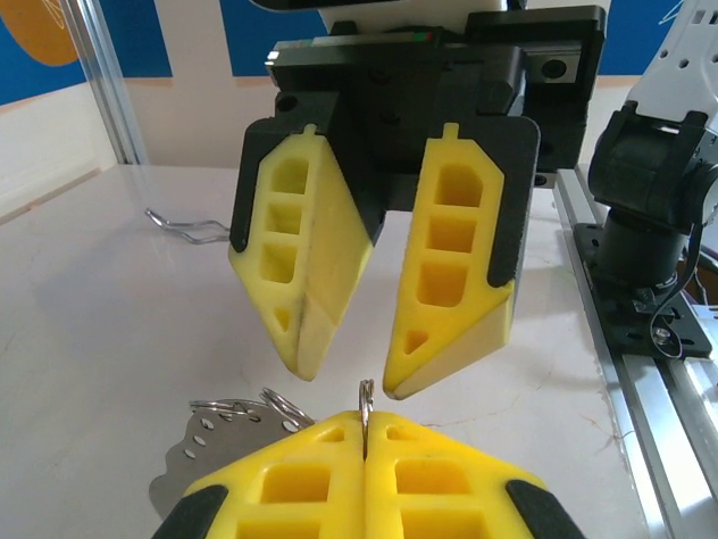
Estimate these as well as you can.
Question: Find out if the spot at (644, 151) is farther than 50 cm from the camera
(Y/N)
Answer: N.

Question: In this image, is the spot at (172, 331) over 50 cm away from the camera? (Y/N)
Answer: N.

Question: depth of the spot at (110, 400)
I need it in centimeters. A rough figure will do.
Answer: ~32 cm.

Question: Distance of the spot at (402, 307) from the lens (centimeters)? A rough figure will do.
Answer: ~10 cm.

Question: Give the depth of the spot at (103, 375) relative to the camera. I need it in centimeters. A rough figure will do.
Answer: ~34 cm.

